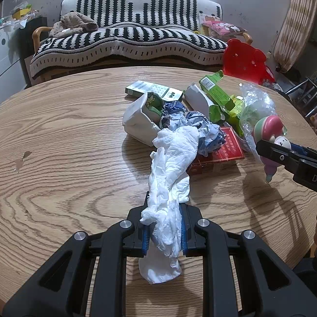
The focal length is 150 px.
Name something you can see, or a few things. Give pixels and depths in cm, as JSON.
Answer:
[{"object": "crumpled white tissue", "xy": [173, 171], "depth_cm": 10.6}, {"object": "white paper cup", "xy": [141, 119], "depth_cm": 15.7}, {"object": "round wooden table", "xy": [52, 146], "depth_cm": 18.8}, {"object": "red box", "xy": [225, 151], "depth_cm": 18.5}]

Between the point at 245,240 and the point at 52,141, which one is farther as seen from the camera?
the point at 52,141

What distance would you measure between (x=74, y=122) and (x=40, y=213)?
0.15 m

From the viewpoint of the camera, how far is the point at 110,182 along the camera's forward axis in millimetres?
169

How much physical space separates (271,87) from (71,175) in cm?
261.4

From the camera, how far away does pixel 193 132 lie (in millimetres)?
131

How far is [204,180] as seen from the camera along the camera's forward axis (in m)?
0.18

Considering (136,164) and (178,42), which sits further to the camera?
(178,42)

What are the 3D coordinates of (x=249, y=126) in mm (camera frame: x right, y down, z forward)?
(127, -46, 180)

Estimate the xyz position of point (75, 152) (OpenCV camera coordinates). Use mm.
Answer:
(-116, -9, 187)

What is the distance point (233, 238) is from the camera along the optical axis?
6.8cm

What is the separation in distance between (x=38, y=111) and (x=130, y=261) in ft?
1.06

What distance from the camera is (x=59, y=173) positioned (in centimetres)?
16.5

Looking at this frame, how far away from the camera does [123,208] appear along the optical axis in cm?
15.4

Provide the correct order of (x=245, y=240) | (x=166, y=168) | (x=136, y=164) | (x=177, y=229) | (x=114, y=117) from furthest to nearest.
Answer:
1. (x=114, y=117)
2. (x=136, y=164)
3. (x=166, y=168)
4. (x=177, y=229)
5. (x=245, y=240)

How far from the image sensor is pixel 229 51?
2.425 ft

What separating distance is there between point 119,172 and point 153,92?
0.11 meters

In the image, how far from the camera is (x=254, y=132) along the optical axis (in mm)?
157
